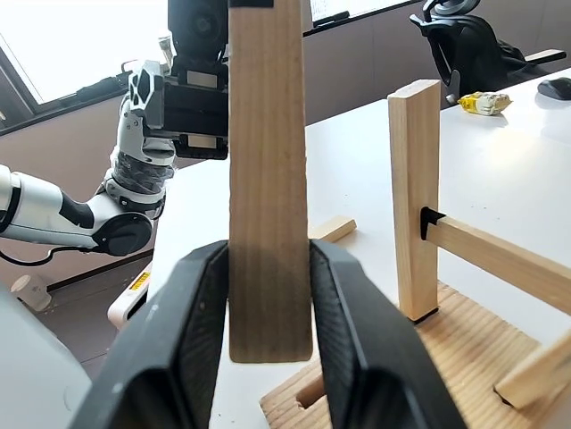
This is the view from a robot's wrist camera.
Seen from the camera, the spot at [544, 206] lies at a depth of 36.4 cm.
In this image, the depth of the crossbar @ [495, 256] is roughly 18.3 cm.
Comparing the spot at [447, 221] and the spot at [269, 297], the more distant object is the spot at [447, 221].
The real-world distance between the crossbar @ [495, 256] and the spot at [66, 409] is approximately 33.5 cm.
The range offset of the spot at [409, 306] beyond the spot at [262, 351] is 16.3 cm.
Seen from the camera, the spot at [450, 221] lies at a depth of 20.8 cm.
